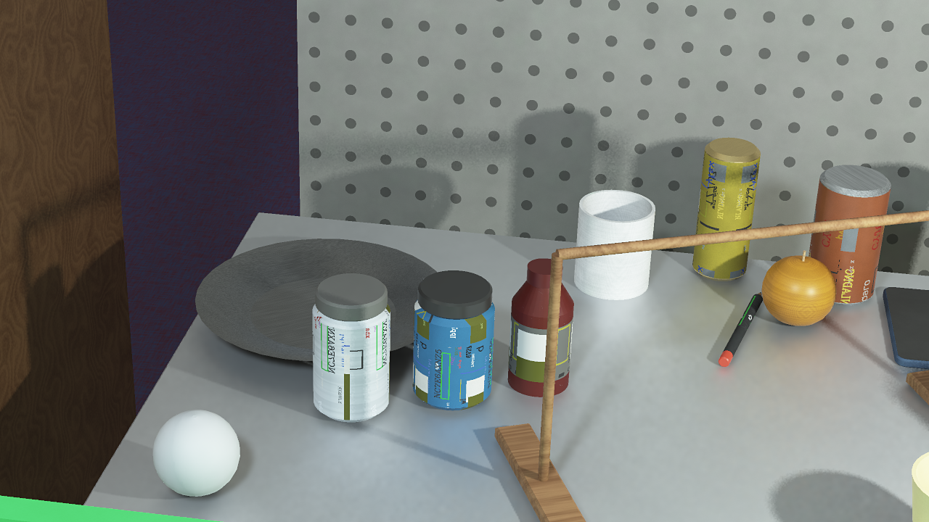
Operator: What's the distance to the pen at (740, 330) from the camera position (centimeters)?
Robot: roughly 153 centimeters
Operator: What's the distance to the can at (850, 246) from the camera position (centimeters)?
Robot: roughly 157 centimeters
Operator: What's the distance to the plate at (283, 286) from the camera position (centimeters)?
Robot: roughly 159 centimeters
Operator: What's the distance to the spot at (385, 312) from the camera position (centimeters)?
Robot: roughly 137 centimeters
